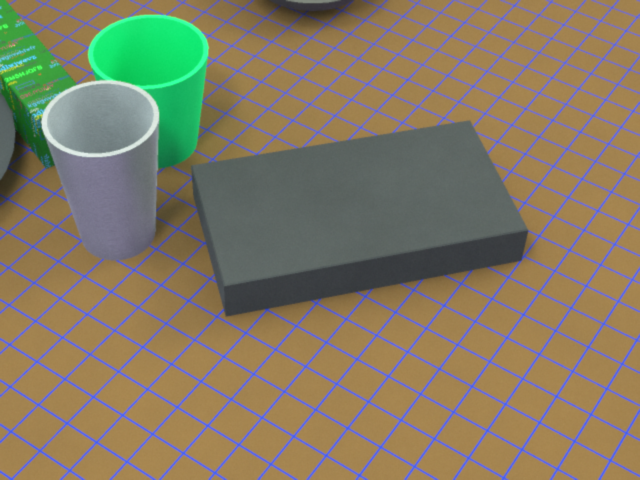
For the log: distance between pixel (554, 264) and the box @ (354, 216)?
It comes to 13.5 centimeters.
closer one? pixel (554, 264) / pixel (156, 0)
Pixel (554, 264) is nearer the lens.
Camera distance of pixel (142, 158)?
It's 67.4 centimeters away.
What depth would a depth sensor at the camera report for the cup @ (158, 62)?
Roughly 79.9 centimeters from the viewpoint.
